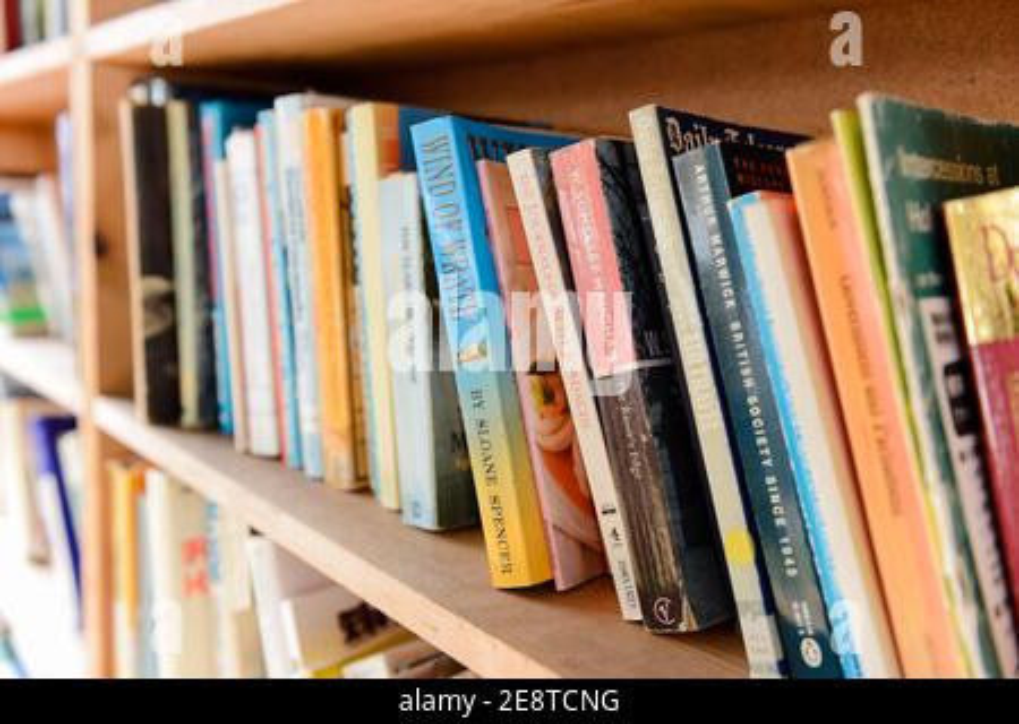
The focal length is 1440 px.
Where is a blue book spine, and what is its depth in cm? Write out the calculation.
Pixel: (755, 408)
Edge pixels: (696, 150), (814, 675)
Size in pixels = √((814 - 696)² + (675 - 150)²) = 538 px
True size ≈ 18.9 cm
Depth = focal length × true size / size in pixels = 1440 × 18.9 / 538 = 50.6 cm
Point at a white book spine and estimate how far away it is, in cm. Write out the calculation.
Pixel: (816, 431)
Edge pixels: (757, 200), (875, 675)
Size in pixels = √((875 - 757)² + (675 - 200)²) = 489 px
True size ≈ 16.3 cm
Depth = focal length × true size / size in pixels = 1440 × 16.3 / 489 = 48.0 cm
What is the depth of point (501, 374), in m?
0.60
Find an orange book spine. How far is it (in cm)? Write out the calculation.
Pixel: (875, 412)
Edge pixels: (811, 145), (934, 675)
Size in pixels = √((934 - 811)² + (675 - 145)²) = 544 px
True size ≈ 17.5 cm
Depth = focal length × true size / size in pixels = 1440 × 17.5 / 544 = 46.3 cm
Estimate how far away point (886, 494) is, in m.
0.47
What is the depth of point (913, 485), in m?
0.46
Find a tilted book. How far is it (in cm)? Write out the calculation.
Pixel: (698, 360)
Edge pixels: (662, 107), (757, 677)
Size in pixels = √((757 - 662)² + (677 - 107)²) = 578 px
True size ≈ 20.8 cm
Depth = focal length × true size / size in pixels = 1440 × 20.8 / 578 = 51.8 cm
